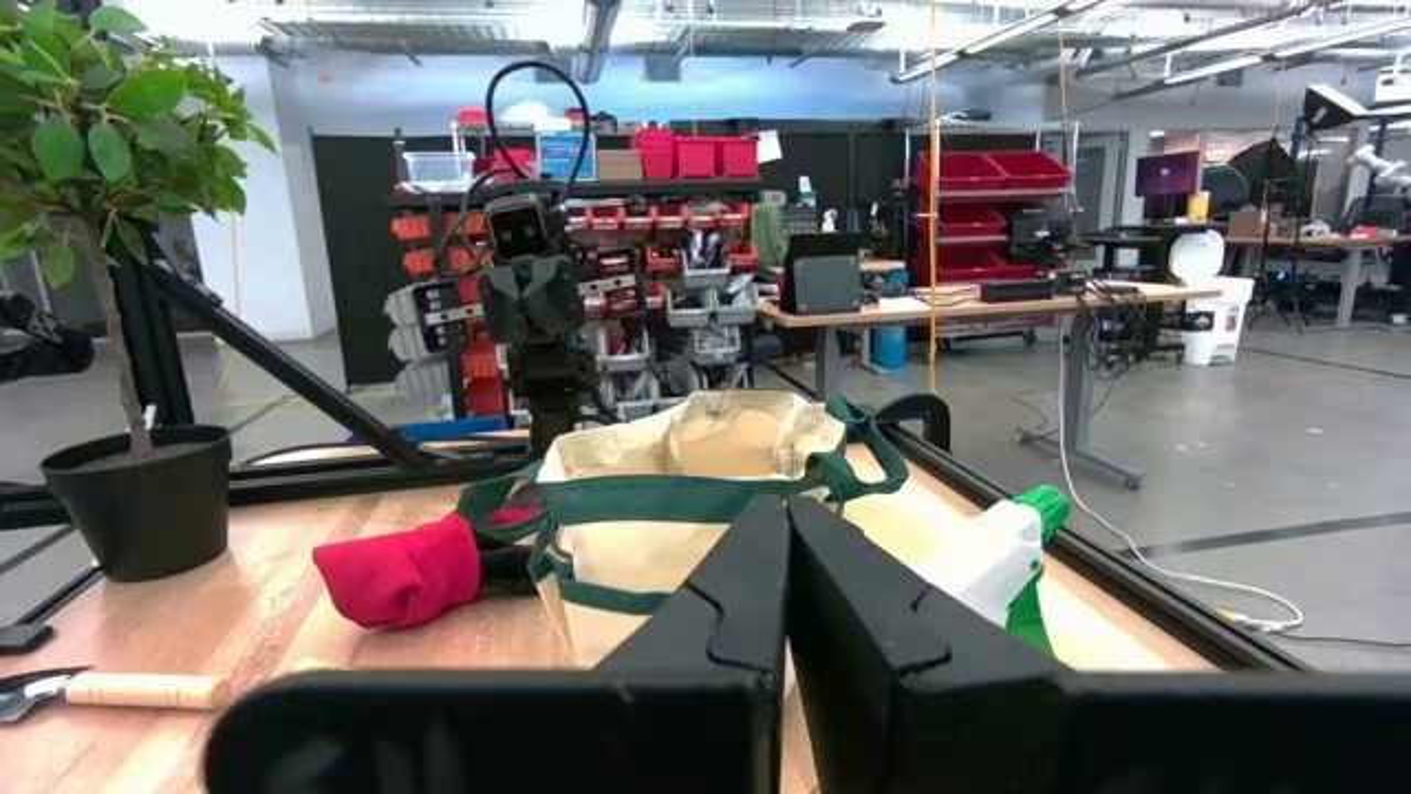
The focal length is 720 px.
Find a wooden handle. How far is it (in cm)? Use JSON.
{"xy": [95, 687], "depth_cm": 40.5}
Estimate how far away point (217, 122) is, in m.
0.555
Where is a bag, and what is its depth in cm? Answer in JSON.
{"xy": [649, 481], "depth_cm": 30.6}
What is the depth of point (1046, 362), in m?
4.684
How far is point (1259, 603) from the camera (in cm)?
195.2
